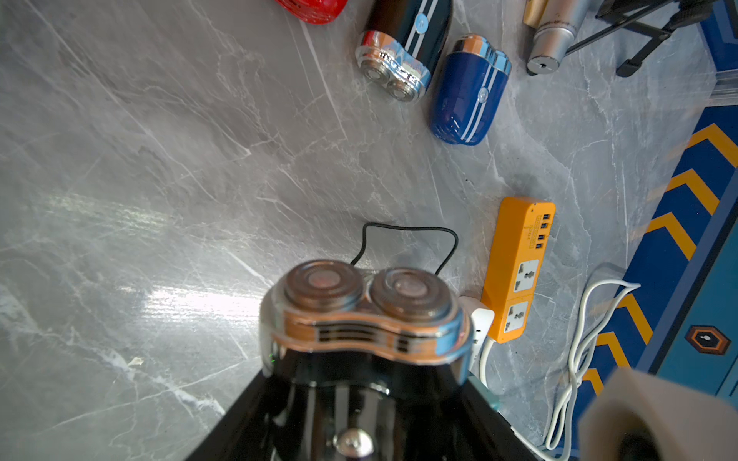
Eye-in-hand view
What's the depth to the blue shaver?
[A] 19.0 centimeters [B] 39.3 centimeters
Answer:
A
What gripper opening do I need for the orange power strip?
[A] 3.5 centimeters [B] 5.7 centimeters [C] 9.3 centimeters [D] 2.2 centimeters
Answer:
B
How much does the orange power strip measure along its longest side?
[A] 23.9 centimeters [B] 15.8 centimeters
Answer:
B
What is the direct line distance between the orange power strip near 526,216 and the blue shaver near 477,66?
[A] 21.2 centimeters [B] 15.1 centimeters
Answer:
B
